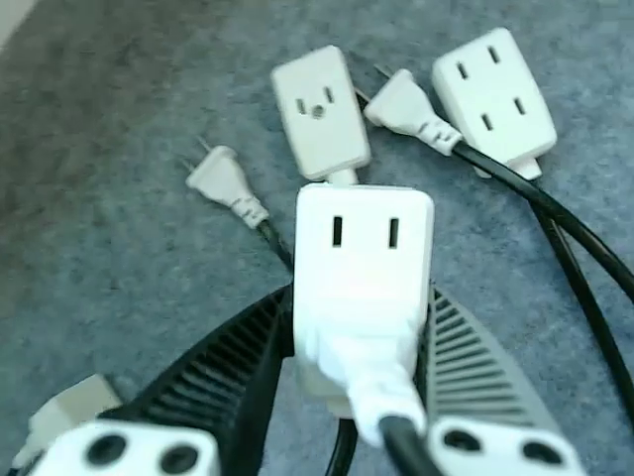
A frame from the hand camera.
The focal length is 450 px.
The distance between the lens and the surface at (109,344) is 8.6 inches.
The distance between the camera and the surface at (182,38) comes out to 8.4 inches.
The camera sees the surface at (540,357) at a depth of 6.8 inches.
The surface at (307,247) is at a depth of 4.3 inches.
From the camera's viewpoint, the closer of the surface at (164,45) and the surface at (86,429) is the surface at (86,429).
